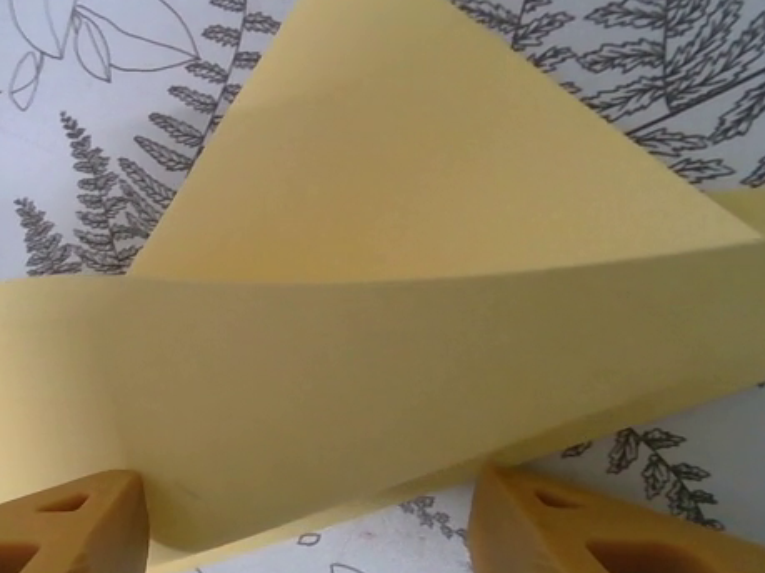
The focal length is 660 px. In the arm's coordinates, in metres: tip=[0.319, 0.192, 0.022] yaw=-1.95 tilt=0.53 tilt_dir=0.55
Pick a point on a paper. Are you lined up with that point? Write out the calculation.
Paper: at (415, 272)
Spot straight below the gripper: (317, 497)
Error right in the picture ≈ 0.013 m
Error up in the picture ≈ 0.033 m
Picture right, in the arm's axes = (cos(yaw), sin(yaw)) = (cos(-1.95), sin(-1.95)) = (-0.370, -0.929)
Picture up, in the arm's axes = (-sin(yaw), cos(yaw)) = (0.929, -0.370)
Move = error right * picture right + error up * picture up = 0.013 * (-0.370, -0.929) + 0.033 * (0.929, -0.370) = (0.026, -0.024) m
Goal = tip + move = (0.319, 0.192) + (0.026, -0.024) = (0.345, 0.168) m
Distance to move = sqrt(0.026^2 + (-0.024)^2) = 0.035 m
Lined up (within 0.02 m)? 0.035 >= 0.02, so no
